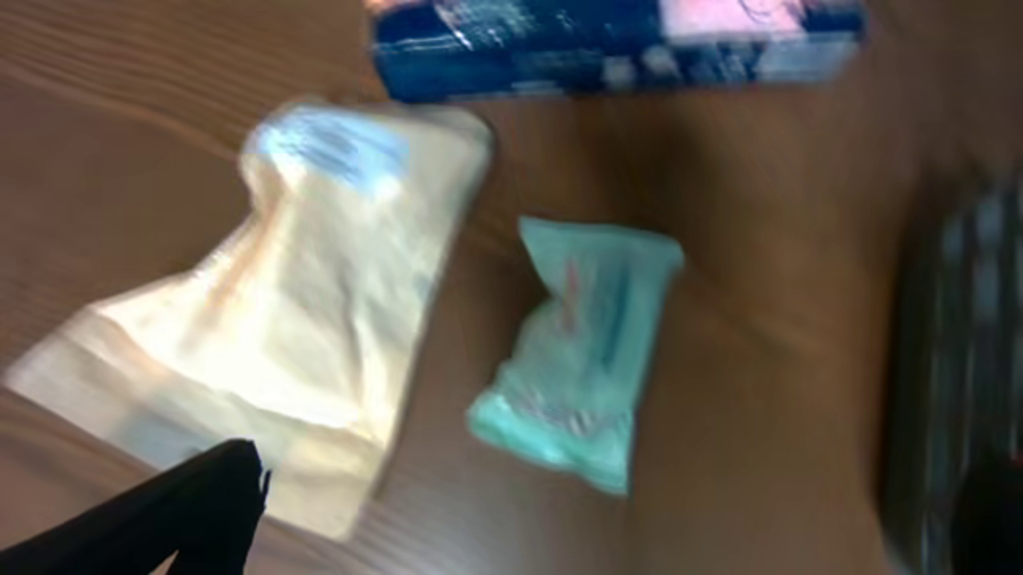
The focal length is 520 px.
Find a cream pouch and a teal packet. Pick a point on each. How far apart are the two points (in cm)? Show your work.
Cream pouch: pixel (288, 304), depth ~ 24.5 cm
Teal packet: pixel (579, 352), depth ~ 23.6 cm
Gap across the image ~ 13.8 cm
Depth gap = 24.5 - 23.6 = 0.9 cm
Distance = sqrt(gap across the image**2 + depth gap**2) = sqrt(13.8**2 + 0.9**2) = 13.8 cm
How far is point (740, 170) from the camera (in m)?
0.31
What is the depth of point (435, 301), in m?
0.29
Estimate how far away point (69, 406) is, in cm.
21.8
